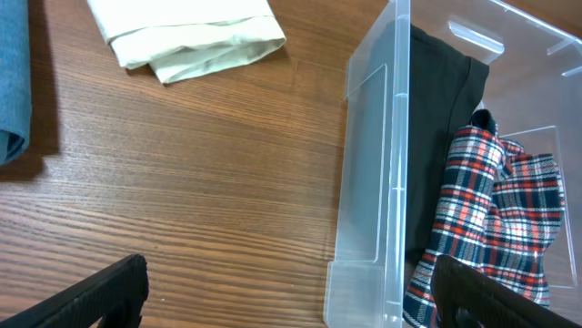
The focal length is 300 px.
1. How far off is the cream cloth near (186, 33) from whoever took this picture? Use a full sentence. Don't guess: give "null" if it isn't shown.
In camera coordinates, the cream cloth near (186, 33) has a depth of 29.5 cm.
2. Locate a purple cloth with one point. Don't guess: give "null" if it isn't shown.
null
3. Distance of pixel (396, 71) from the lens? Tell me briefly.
The camera's distance to pixel (396, 71) comes out to 25.1 cm.
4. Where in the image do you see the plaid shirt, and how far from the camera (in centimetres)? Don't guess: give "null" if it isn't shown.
(492, 210), 34.4 cm
